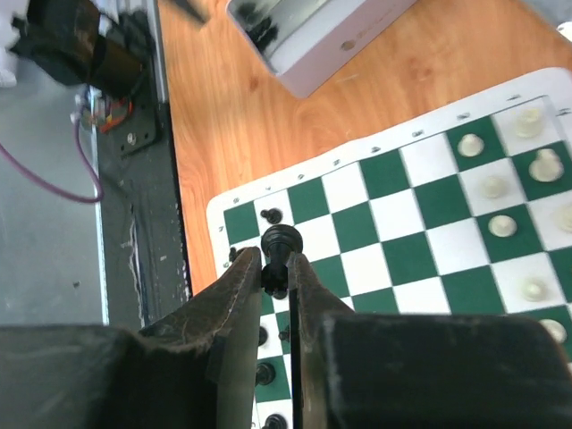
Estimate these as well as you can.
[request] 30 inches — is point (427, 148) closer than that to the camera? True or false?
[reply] True
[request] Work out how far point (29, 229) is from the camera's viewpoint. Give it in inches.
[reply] Estimated at 21.4 inches.
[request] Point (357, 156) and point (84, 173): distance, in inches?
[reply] Straight line: 14.7 inches.
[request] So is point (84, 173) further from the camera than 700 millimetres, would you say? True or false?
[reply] False
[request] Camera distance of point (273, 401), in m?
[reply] That's 0.340 metres.
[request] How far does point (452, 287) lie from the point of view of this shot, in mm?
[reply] Estimated at 290 millimetres.
